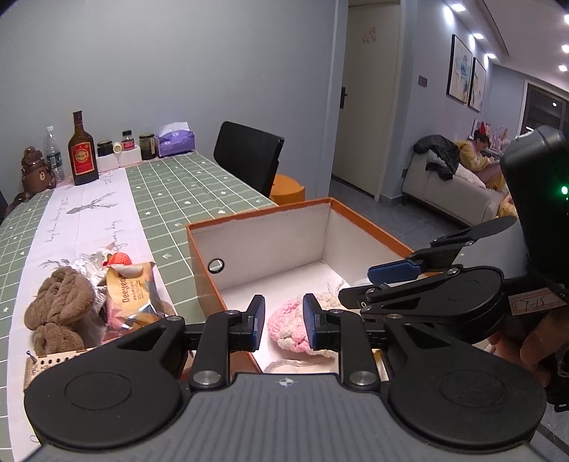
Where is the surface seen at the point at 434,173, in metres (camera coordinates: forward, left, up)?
(2.134, -1.370, 0.595)

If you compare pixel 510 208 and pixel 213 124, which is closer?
pixel 213 124

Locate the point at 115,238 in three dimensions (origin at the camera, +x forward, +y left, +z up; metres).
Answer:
(0.452, 0.338, -0.003)

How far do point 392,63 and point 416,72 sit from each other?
241mm

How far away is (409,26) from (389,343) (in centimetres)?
264.3

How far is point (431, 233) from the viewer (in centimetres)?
207.4

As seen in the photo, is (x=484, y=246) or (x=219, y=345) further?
(x=484, y=246)

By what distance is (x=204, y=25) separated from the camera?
2.634 ft

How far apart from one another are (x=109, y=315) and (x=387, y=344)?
259 mm

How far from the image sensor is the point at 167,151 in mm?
924

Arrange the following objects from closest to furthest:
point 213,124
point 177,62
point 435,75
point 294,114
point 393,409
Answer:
point 393,409 < point 177,62 < point 213,124 < point 294,114 < point 435,75

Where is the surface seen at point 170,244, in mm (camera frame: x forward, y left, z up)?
(453, 209, -12)

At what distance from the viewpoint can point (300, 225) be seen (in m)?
0.379

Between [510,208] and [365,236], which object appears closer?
[365,236]

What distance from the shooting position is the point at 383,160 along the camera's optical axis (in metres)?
2.368

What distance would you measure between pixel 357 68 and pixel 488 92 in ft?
8.853

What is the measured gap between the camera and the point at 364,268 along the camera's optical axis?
36.0cm

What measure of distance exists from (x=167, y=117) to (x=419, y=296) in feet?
3.650

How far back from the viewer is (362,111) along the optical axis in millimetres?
2414

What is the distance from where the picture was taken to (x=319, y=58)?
1200mm

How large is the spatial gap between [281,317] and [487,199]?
7.615ft

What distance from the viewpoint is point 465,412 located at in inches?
1.54

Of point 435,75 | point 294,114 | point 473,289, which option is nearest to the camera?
point 473,289
